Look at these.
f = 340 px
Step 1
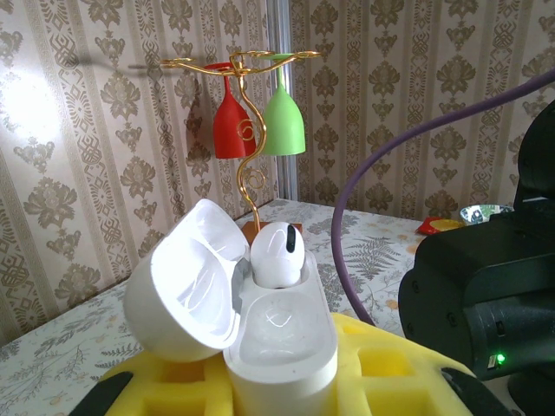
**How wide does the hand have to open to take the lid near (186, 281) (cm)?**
2.4 centimetres

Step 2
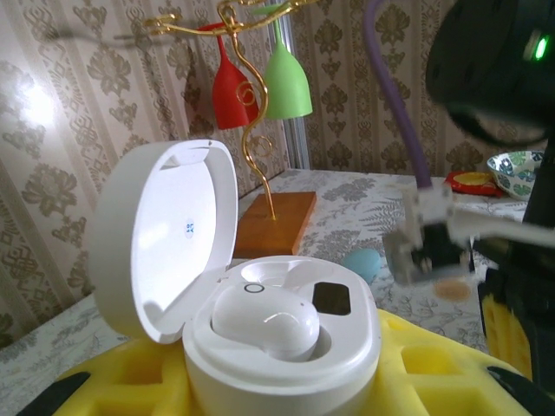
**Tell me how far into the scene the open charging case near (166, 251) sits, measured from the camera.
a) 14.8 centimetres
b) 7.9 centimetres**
b

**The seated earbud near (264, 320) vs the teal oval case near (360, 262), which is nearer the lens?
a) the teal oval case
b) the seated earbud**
b

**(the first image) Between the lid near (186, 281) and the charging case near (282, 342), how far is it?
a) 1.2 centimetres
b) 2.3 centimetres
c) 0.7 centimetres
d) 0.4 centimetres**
b

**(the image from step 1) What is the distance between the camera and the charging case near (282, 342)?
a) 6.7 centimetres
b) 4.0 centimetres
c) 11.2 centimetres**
a

